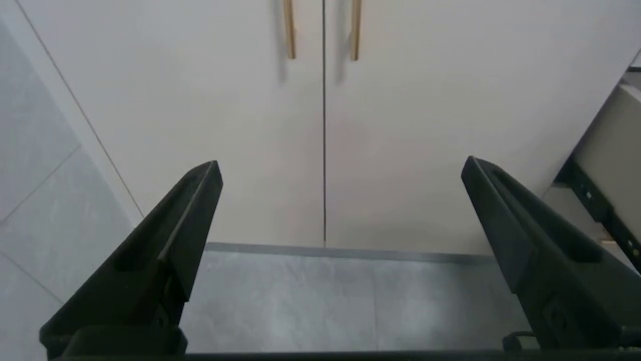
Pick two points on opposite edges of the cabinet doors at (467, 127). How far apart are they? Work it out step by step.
Physical size ≈ 38.0 cm
Edges: (327, 127), (587, 127)
Apparent size = 587 - 327 = 260 px
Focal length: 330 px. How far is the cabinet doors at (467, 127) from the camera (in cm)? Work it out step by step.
Depth = focal length * physical size / apparent size = 330 * 38.0 / 260 = 48.2 cm
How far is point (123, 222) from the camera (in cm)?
61.0
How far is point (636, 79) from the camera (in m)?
0.426
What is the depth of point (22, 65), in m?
0.413
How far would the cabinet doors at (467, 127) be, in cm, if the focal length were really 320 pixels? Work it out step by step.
Depth = focal length * physical size / apparent size = 320 * 38.0 / 260 = 46.8 cm
